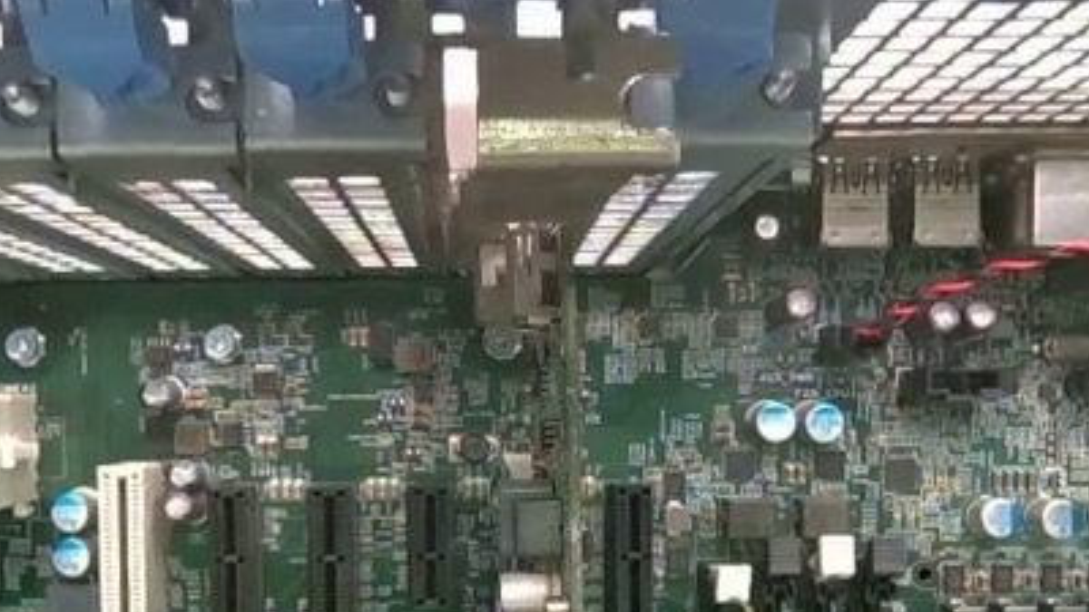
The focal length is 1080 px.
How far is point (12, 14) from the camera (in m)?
0.111
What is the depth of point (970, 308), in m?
0.211
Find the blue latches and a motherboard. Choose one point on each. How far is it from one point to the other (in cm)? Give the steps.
Blue latches: pixel (289, 14), depth: about 10.1 cm
Motherboard: pixel (918, 433), depth: about 22.3 cm
Difference in the image plane: about 11.6 cm
Depth difference = 22.3 - 10.1 = 12.2 cm
Total distance = sqrt(difference in the image plane^2 + depth difference^2) = sqrt(11.6^2 + 12.2^2) = 16.8 cm
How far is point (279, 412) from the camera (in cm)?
22.4
